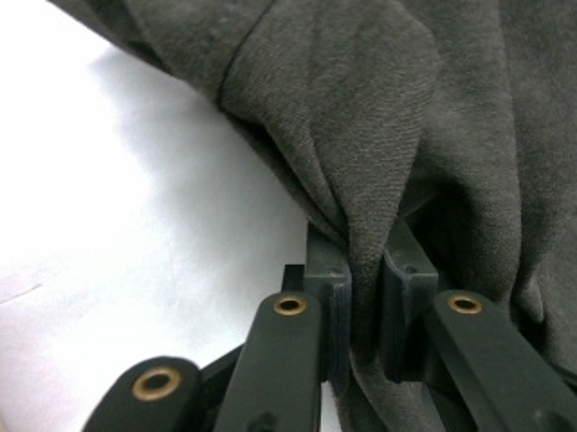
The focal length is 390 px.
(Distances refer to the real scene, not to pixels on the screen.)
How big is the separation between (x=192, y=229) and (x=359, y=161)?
0.122m

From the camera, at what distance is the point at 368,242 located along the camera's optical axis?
8.6cm

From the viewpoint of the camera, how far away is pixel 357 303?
0.089 m

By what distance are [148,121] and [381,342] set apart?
0.551 ft

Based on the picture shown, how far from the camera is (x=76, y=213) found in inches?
7.10

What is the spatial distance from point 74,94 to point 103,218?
66mm

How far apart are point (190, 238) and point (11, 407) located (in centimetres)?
8.9

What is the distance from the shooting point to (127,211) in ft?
0.610

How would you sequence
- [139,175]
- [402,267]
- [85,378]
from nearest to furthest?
[402,267]
[85,378]
[139,175]

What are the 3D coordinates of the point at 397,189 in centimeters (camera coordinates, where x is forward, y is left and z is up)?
(8.7, -2.5, 0.6)

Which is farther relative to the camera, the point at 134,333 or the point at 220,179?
the point at 220,179

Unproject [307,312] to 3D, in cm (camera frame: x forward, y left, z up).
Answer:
(7.0, -0.4, -1.7)

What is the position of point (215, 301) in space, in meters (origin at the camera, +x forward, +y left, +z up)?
(0.182, 0.033, -0.039)

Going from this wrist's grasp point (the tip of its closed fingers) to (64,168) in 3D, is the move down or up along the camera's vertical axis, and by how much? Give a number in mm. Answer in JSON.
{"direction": "up", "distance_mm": 29}

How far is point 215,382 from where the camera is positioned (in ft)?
0.210

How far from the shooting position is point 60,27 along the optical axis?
0.209m

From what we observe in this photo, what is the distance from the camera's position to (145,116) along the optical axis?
20.5 cm

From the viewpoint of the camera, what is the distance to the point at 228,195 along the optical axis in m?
0.202

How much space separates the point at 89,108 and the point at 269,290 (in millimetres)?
125

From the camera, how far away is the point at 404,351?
0.079 m

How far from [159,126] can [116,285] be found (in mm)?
82

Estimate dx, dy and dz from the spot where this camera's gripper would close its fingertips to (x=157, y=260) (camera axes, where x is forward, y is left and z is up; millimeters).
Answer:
(70, 78, -12)

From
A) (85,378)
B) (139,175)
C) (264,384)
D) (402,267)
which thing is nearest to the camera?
(264,384)

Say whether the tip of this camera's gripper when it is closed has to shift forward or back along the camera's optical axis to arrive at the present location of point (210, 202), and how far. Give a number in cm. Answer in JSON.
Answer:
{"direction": "forward", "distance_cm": 8.6}

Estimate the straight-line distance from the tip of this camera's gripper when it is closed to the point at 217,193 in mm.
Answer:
105

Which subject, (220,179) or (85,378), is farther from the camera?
(220,179)

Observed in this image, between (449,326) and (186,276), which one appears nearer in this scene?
(449,326)
